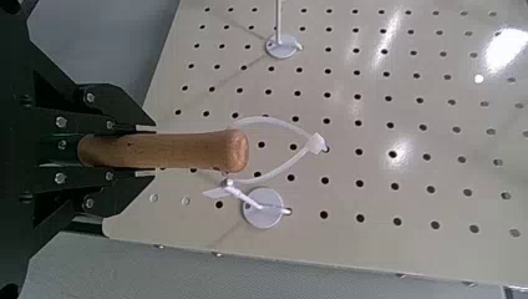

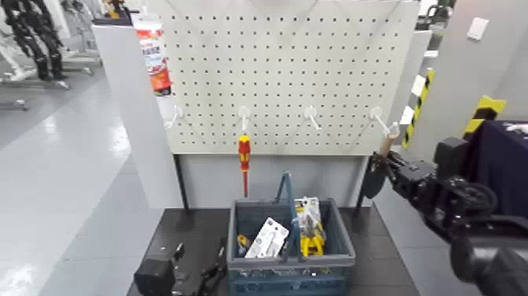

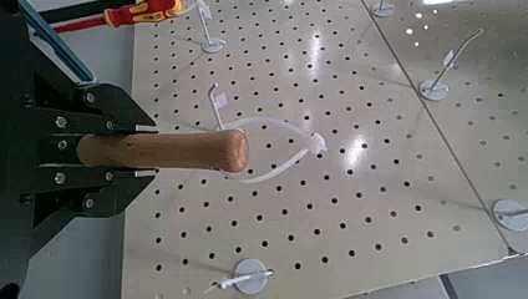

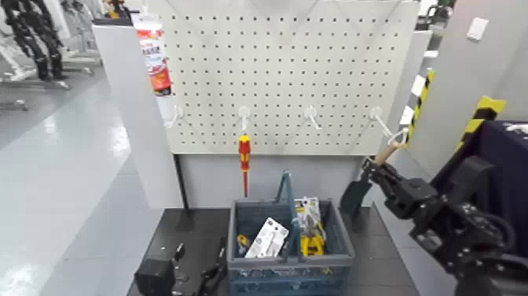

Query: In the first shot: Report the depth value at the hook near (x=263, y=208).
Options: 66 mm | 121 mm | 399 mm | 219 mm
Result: 219 mm
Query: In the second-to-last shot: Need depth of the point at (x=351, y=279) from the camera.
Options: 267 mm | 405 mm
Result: 267 mm
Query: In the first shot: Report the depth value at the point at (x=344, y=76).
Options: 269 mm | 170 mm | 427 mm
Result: 269 mm
